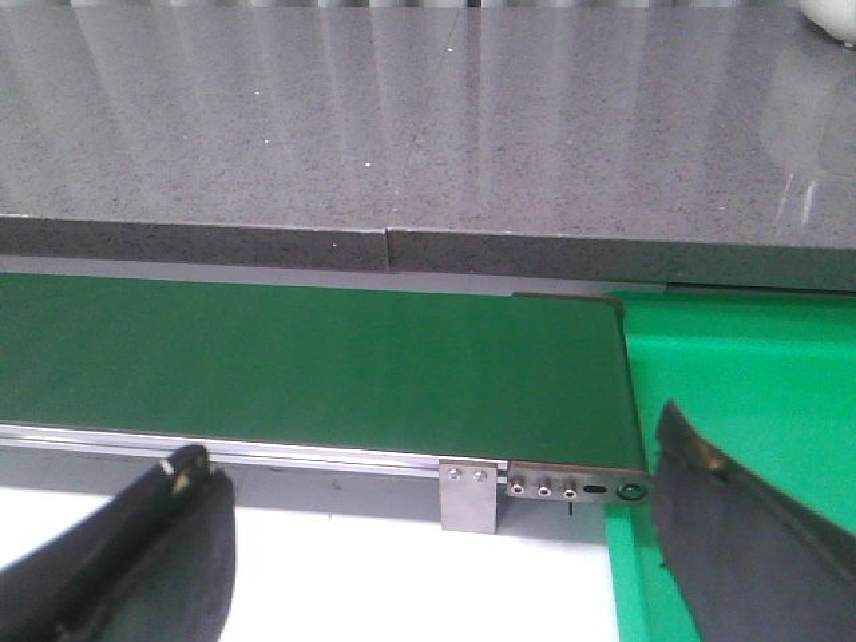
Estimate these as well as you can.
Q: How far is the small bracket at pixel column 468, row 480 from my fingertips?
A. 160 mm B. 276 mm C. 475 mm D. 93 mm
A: B. 276 mm
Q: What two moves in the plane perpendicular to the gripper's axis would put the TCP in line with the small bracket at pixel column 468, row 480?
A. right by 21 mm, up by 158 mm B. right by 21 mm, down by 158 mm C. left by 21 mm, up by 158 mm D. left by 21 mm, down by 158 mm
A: B. right by 21 mm, down by 158 mm
